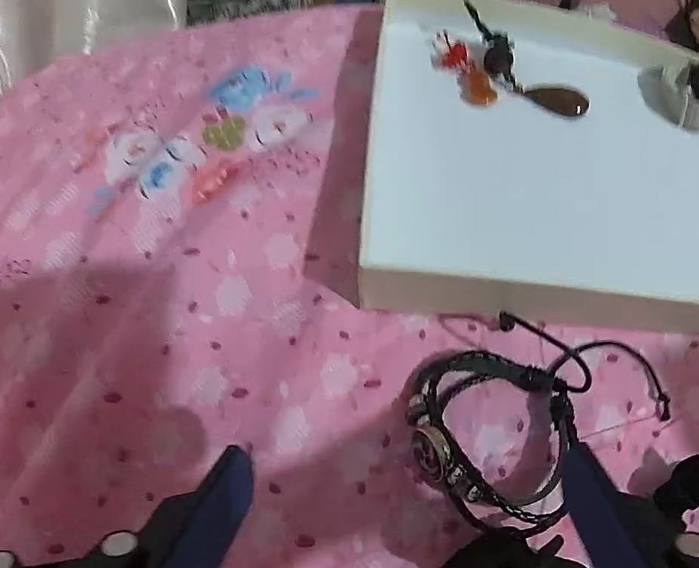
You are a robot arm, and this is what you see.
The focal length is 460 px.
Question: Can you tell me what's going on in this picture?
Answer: A gripper's fingers reach over a pink floral cloth where a dark braided bracelet lies next to a shallow white box holding a few small trinkets.

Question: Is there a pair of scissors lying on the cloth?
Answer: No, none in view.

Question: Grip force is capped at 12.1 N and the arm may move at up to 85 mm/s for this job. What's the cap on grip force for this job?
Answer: 12.1 N

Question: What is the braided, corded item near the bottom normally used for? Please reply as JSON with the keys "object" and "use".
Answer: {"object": "bracelet", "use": "worn around the wrist as jewelry"}

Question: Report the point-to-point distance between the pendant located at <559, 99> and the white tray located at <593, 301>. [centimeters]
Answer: 15.2 cm

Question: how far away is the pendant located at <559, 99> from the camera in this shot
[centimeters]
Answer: 25.0 cm

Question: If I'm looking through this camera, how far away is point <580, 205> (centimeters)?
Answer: 21.8 cm

